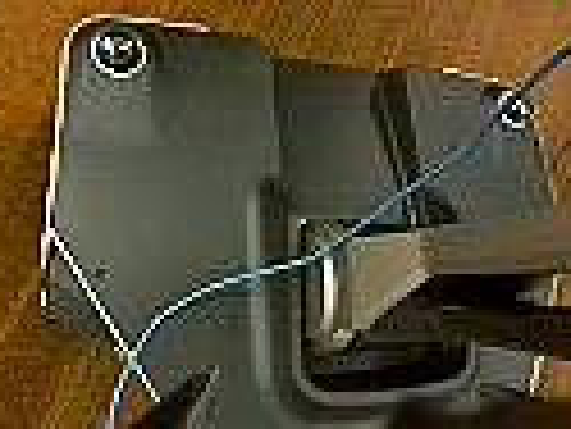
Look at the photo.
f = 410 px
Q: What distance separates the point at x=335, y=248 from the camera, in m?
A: about 0.356 m
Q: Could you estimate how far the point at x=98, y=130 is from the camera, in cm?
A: about 40.8 cm
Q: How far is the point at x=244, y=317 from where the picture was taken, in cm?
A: about 39.0 cm
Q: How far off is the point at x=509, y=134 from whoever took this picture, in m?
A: about 0.602 m
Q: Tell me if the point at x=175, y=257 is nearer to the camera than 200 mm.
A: nope
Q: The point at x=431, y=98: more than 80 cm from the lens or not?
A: nope
